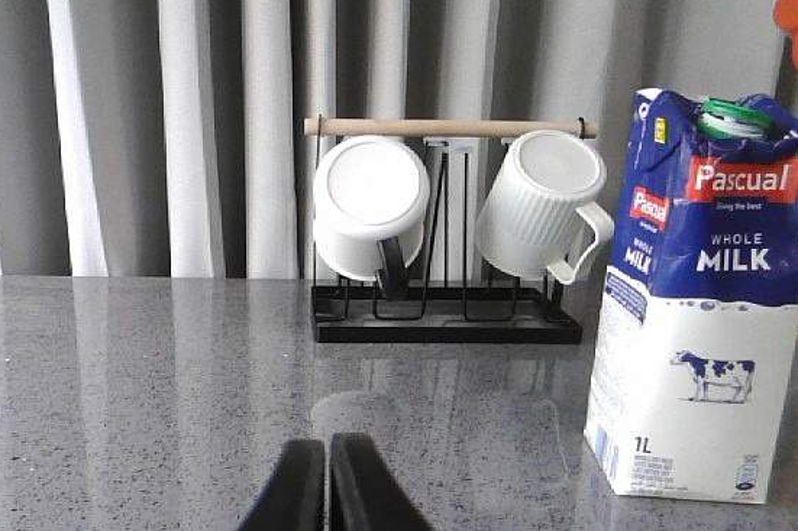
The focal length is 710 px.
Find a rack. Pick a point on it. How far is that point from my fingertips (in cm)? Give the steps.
Where the fingertips would meet: pixel (337, 510), depth ≈ 11.6 cm
Rack: pixel (493, 308), depth ≈ 67.0 cm
Forward = object depth − fingertip depth = 67.0 − 11.6 = 55.4 cm
Right of the fingertips ≈ 14.4 cm
Down from the fingertips ≈ -3.2 cm
Distance = √(forward² + right² + down²) = √(55.4² + 14.4² + (-3.2)²) = 57.3 cm
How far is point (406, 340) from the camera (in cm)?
59.3
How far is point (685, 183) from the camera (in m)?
0.321
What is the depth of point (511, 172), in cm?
54.8
